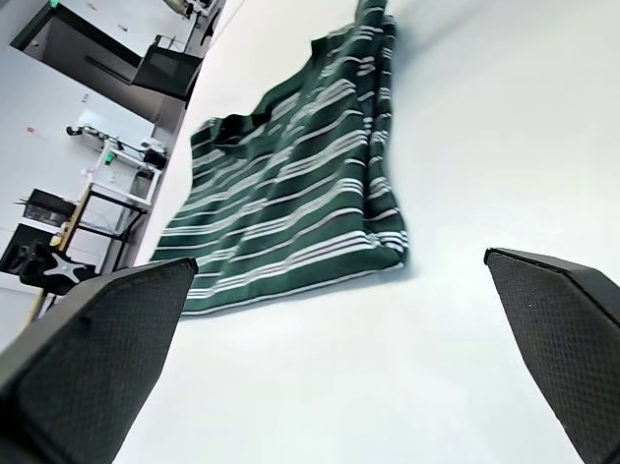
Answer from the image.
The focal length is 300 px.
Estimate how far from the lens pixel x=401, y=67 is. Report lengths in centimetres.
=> It's roughly 25 cm from the lens.
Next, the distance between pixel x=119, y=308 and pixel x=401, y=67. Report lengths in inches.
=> They're about 10 in apart.
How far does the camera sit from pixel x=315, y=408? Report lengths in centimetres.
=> It's 17 cm away.
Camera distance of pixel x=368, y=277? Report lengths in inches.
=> It's about 7 in away.
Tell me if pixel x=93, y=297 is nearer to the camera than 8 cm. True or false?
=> true
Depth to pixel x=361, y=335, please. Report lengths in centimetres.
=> The depth is 17 cm.
